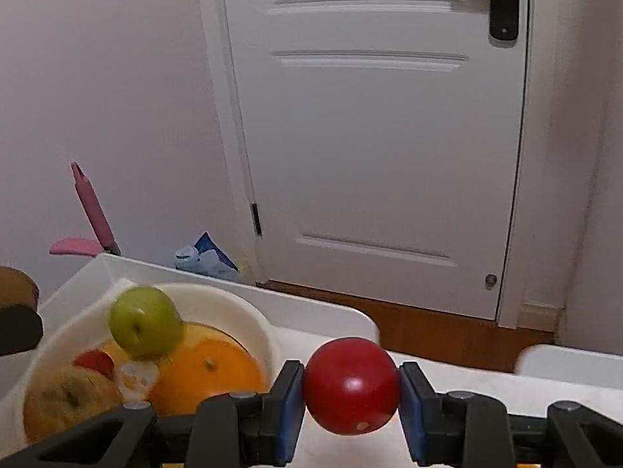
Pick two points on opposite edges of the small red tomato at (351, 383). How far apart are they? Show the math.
True span ~ 2.8 cm
Opposite edges: (351, 337), (351, 435)
Span in the image = 435 - 337 = 98 px
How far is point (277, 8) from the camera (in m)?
1.08
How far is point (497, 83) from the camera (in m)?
1.01
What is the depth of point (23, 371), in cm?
32.8
